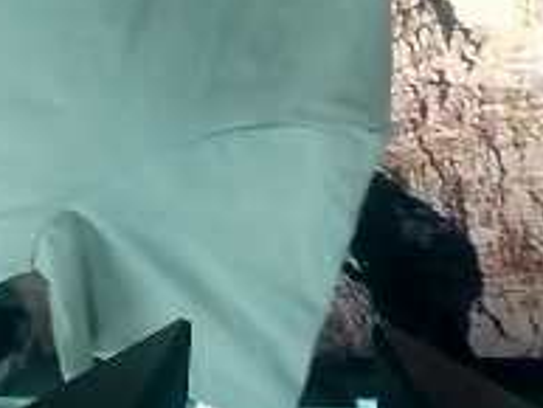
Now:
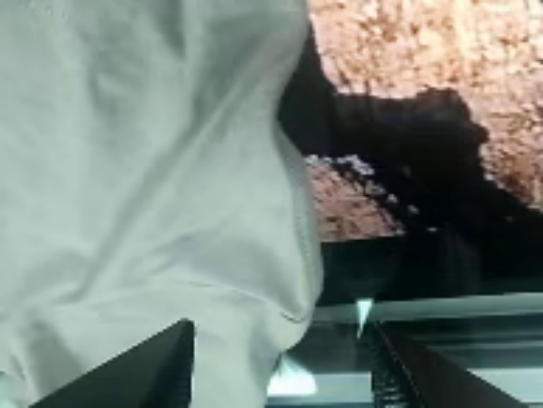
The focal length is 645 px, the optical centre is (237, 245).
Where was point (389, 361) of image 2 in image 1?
on the gripper
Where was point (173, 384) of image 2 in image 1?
on the gripper
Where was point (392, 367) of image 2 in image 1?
on the gripper
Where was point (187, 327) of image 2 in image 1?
on the gripper
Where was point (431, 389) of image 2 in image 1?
on the gripper
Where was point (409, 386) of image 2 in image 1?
on the gripper
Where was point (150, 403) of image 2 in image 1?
on the gripper
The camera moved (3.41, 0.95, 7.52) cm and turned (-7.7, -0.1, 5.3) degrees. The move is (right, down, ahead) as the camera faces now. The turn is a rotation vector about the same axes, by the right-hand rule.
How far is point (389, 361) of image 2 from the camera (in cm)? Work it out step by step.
Same point in image 1: it moves with the camera, so can't triangulate
Estimated depth ≈ 15.1 cm
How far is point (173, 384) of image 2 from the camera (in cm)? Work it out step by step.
Same point in image 1: it moves with the camera, so can't triangulate
Estimated depth ≈ 14.5 cm
